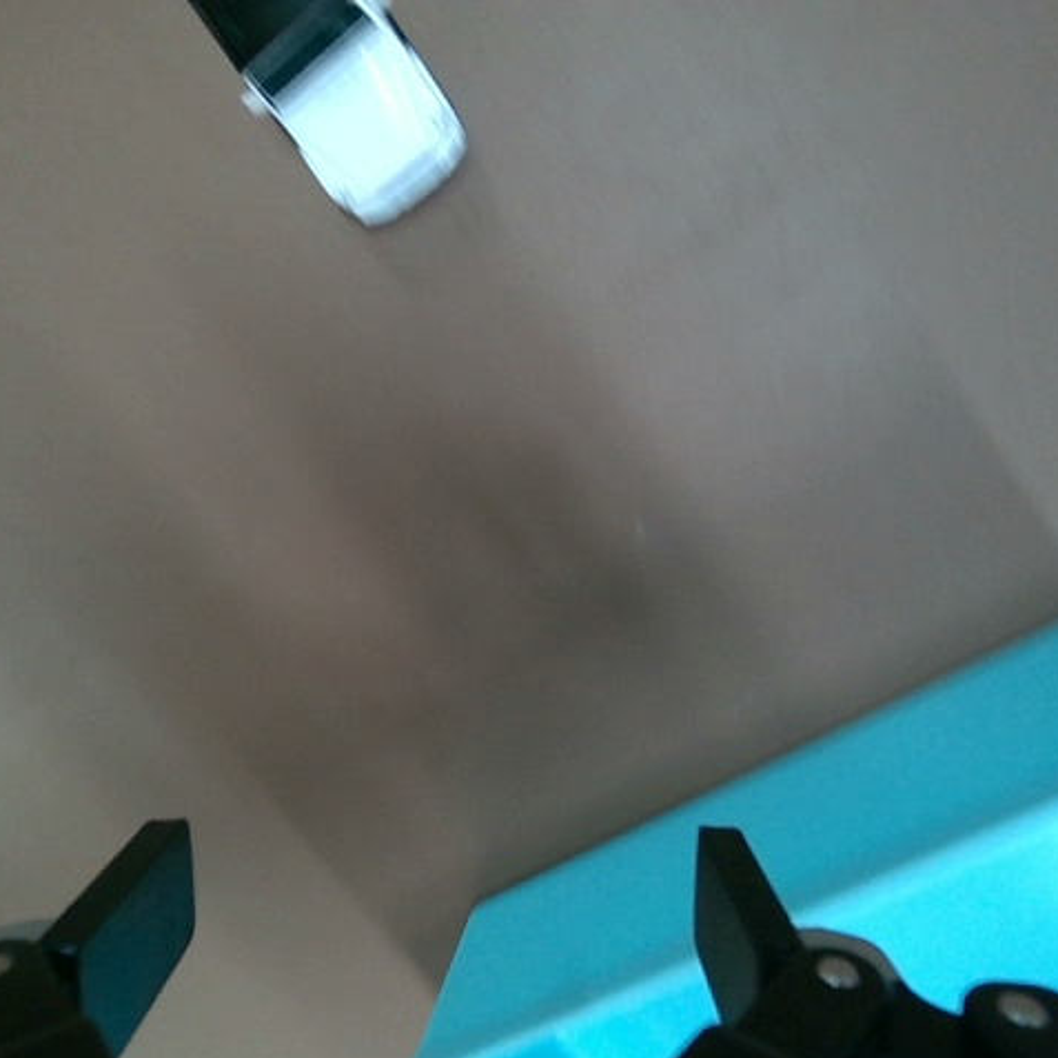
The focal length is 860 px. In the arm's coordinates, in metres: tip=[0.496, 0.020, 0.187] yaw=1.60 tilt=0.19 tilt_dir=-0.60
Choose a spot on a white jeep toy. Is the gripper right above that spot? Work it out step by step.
White jeep toy: at (347, 98)
Spot straight below the gripper: (531, 557)
Error right in the image ≈ -0.057 m
Error up in the image ≈ 0.164 m
Image right, in the arm's axes = (cos(yaw), sin(yaw)) = (cos(1.60), sin(1.60)) = (-0.029, 1.000)
Image up, in the arm's axes = (-sin(yaw), cos(yaw)) = (-1.000, -0.029)
Move = error right × image right + error up × image up = -0.057 × (-0.029, 1.000) + 0.164 × (-1.000, -0.029) = (-0.162, -0.062) m
New position = tip + move = (0.496, 0.020) + (-0.162, -0.062) = (0.334, -0.042) m
Length of the move = √((-0.162)² + (-0.062)²) = 0.173 m
Lined up (within 0.02 m)? 0.173 ≥ 0.02, so no
